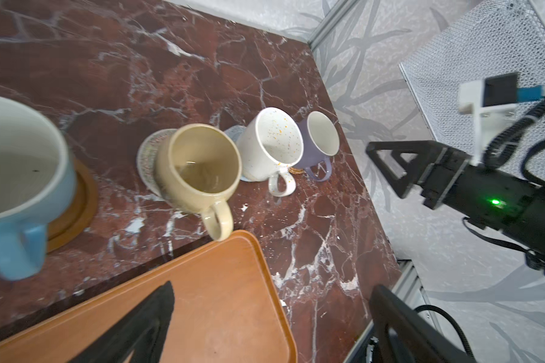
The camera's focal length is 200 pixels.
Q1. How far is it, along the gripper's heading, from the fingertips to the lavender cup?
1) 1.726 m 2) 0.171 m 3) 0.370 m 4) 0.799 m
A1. 3

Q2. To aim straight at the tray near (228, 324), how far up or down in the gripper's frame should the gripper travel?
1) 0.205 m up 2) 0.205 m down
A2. 2

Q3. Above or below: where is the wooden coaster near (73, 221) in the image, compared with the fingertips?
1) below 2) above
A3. 2

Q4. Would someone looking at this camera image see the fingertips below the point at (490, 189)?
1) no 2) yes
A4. 2

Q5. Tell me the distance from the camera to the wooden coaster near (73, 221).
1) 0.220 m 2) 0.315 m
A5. 1

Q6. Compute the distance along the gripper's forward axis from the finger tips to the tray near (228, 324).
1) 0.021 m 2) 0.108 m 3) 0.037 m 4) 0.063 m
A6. 2

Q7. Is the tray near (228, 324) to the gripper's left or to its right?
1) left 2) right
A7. 1

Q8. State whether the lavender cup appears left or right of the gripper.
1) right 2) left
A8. 1

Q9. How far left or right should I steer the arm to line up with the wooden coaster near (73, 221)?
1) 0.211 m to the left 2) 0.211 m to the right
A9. 1

